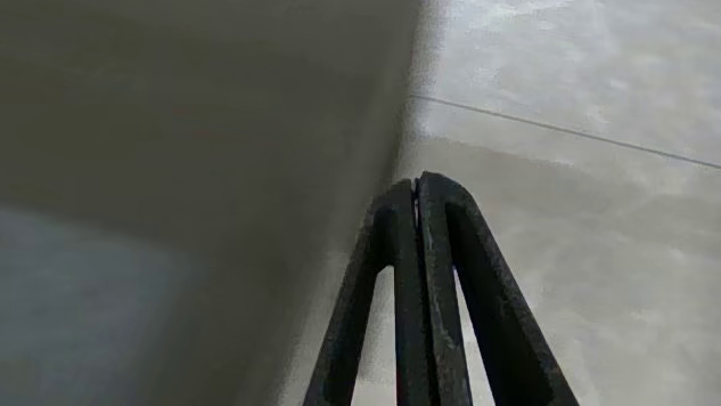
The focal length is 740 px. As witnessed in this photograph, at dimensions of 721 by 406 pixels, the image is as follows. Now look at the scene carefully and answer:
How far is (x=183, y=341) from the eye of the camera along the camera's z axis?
187 millimetres

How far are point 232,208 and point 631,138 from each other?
0.983 metres

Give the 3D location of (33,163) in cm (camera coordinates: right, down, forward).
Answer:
(-9.9, -1.2, 22.4)

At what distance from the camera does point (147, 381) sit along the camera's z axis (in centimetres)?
18.0

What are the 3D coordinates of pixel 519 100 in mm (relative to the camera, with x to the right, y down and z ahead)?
(244, -155, 1122)

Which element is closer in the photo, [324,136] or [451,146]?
[324,136]

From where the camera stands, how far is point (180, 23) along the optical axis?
0.266 m

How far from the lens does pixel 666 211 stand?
1.004 metres

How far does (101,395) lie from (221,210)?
6.2cm

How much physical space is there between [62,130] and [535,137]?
3.001 ft

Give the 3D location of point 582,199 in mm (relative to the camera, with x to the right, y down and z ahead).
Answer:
(306, -6, 1007)

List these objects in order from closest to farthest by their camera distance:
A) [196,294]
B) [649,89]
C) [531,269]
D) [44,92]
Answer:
1. [196,294]
2. [44,92]
3. [531,269]
4. [649,89]

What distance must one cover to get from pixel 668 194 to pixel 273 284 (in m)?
0.944

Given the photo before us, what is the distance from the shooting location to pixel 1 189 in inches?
8.59

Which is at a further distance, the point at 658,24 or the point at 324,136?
the point at 658,24

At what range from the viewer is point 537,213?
985mm

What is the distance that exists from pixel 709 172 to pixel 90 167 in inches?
40.16

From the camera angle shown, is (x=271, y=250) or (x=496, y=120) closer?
(x=271, y=250)

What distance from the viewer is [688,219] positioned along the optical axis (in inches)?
39.32

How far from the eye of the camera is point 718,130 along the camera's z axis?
111.5 cm

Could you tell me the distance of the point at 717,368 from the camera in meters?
0.859

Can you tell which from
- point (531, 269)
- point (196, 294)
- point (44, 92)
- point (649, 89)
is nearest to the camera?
point (196, 294)

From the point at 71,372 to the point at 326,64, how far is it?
13.1cm
